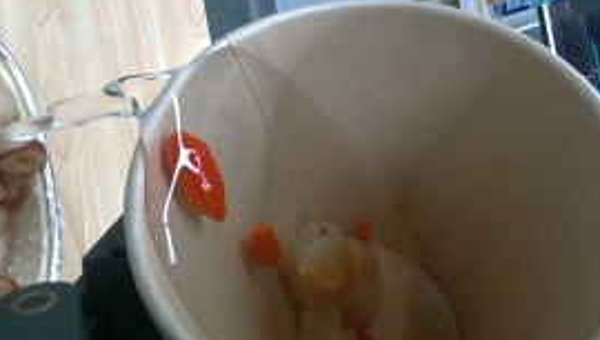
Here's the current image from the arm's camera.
1. Which is at a greater distance from the camera, the paper cup @ (385, 214) or the surface at (454, 52)?
paper cup @ (385, 214)
2. Where along the depth axis is the surface at (158, 236), counting from the camera, in millimetres? Number only.
76
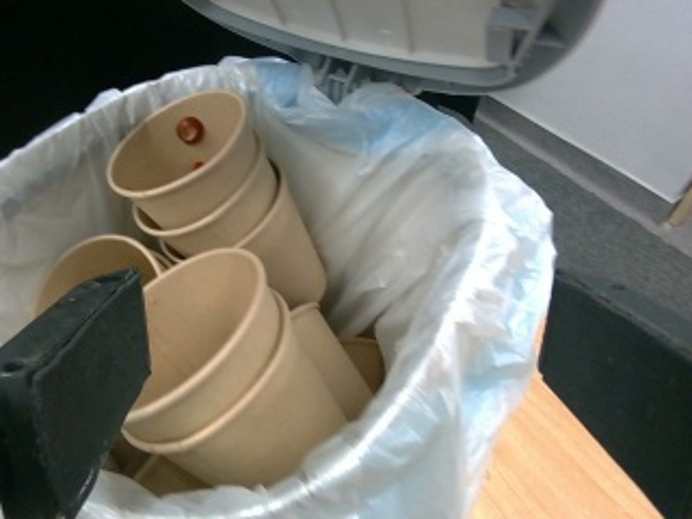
3. Which is at a greater distance from the camera, the grey lid @ (409, 33) or the red fruit @ (191, 130)?
red fruit
4. Where along the depth axis is the surface at (440, 489), counting from the camera, in millimetres? Number only.
134
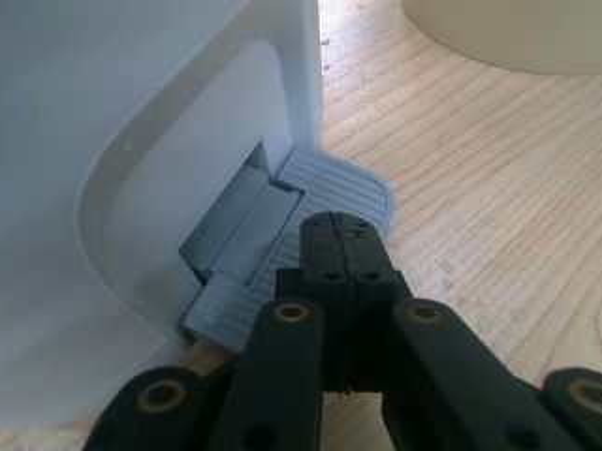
5. Which is at a greater distance from the camera, the grey pedal @ (335, 188) or the surface at (371, 412)?
grey pedal @ (335, 188)
6. Where along the depth axis is the surface at (578, 115), counting from the camera, in millimetres? Number only.
146
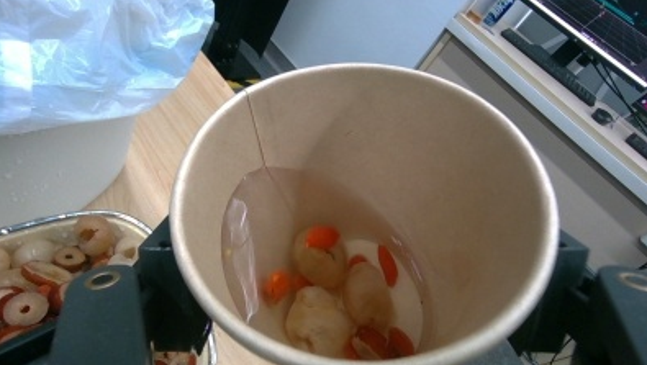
7. Which is at a greater distance from the camera, the surface at (144, 275) or the paper cup @ (364, 213)?
paper cup @ (364, 213)
8. Where along the depth axis is the surface at (593, 87), counting from the camera, in millimetres? Number only.
1510
